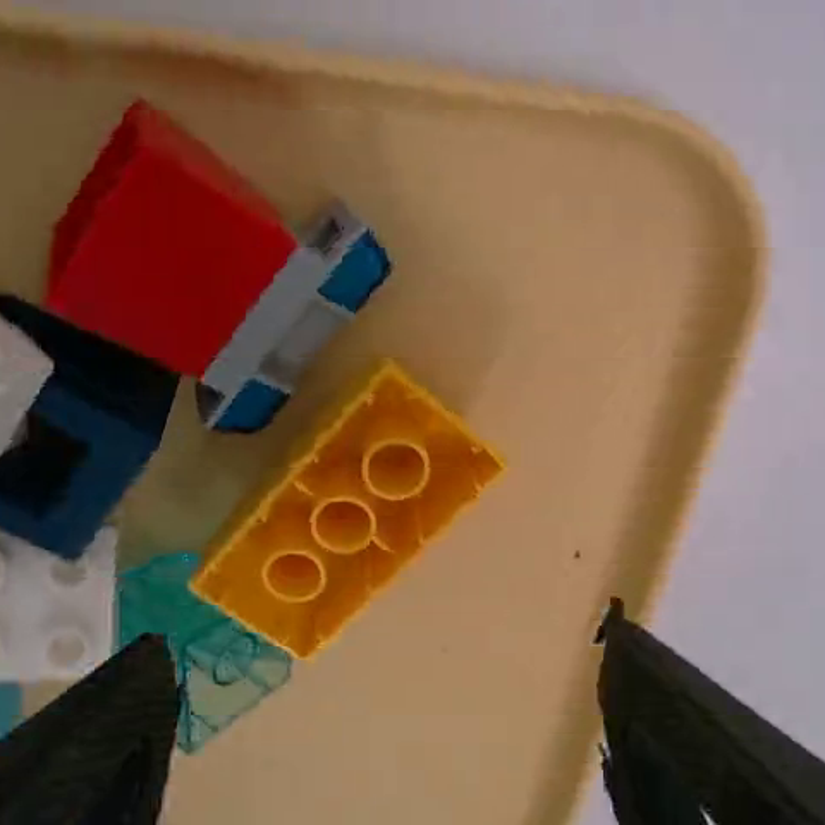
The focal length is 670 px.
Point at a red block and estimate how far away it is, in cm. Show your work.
Pixel: (169, 244)
Edge pixels: (78, 193), (251, 303)
Size in pixels = √((251 - 78)² + (303 - 193)²) = 205 px
Actual size ≈ 3.5 cm
Distance from the camera = focal length · actual size / size in pixels = 670 · 3.5 / 205 = 11.4 cm
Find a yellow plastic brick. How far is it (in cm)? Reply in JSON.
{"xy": [387, 471], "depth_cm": 13.4}
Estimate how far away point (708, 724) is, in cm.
6.5
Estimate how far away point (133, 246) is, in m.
0.110
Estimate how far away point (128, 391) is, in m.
0.125
